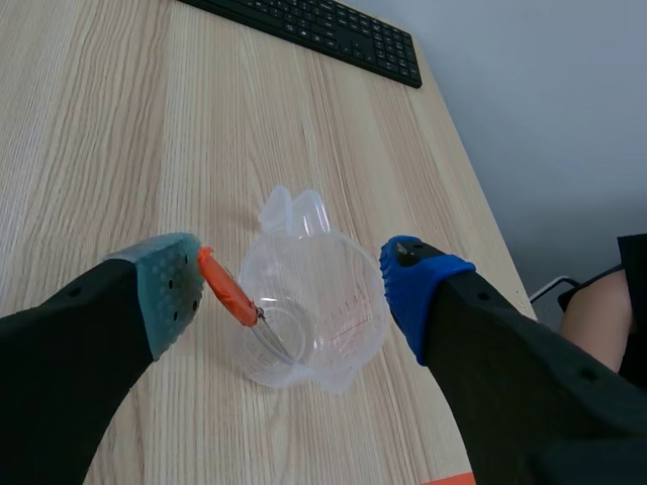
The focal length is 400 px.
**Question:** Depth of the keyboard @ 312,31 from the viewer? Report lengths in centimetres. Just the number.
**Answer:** 51.3

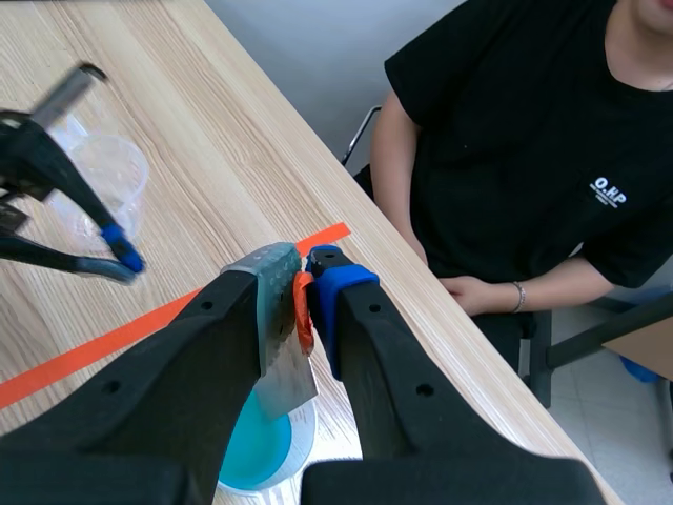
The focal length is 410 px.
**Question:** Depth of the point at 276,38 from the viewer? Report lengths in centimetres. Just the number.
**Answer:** 84.6

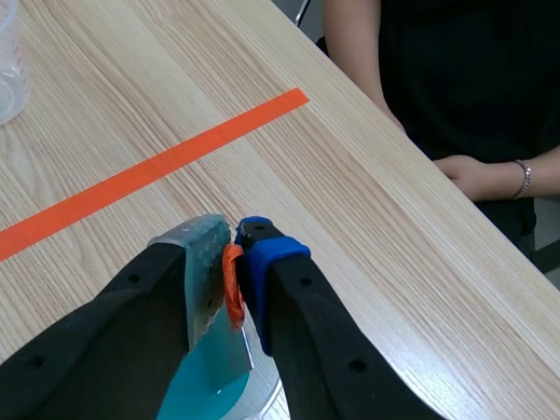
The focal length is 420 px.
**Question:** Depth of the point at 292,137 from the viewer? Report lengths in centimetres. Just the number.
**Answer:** 39.4

